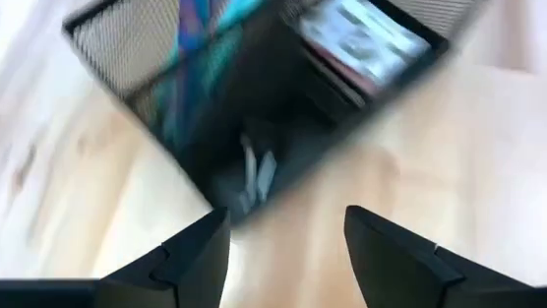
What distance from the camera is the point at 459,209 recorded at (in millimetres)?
196

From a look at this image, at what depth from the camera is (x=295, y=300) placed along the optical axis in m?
0.180

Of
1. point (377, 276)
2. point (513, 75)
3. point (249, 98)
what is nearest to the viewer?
point (377, 276)

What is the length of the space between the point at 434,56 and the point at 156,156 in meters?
0.206

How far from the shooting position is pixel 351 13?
0.242 m

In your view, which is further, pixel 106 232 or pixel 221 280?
pixel 106 232

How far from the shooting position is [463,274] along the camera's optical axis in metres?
0.062

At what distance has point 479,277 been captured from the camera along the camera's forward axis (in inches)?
2.39

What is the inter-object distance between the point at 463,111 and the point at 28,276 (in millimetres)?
307

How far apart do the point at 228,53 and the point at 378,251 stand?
114 mm

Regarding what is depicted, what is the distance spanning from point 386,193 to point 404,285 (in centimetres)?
13.8

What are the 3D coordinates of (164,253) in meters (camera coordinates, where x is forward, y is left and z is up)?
(0.069, 0.024, -0.022)

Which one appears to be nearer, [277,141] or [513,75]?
[277,141]

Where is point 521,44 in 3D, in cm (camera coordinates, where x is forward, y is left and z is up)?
(24.1, -18.1, 7.9)

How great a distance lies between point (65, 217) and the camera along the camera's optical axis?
0.678 ft

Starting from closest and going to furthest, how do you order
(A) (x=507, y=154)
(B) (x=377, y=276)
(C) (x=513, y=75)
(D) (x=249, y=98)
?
(B) (x=377, y=276), (D) (x=249, y=98), (A) (x=507, y=154), (C) (x=513, y=75)

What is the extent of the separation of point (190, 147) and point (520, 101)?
0.222 metres

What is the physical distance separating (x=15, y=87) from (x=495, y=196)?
36.2 cm

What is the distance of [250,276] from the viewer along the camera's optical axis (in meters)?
0.187

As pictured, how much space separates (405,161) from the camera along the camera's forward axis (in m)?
0.210

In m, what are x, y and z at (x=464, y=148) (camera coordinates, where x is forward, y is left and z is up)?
(0.212, -0.125, 0.004)

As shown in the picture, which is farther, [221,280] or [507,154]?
[507,154]

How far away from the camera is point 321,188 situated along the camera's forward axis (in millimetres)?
206
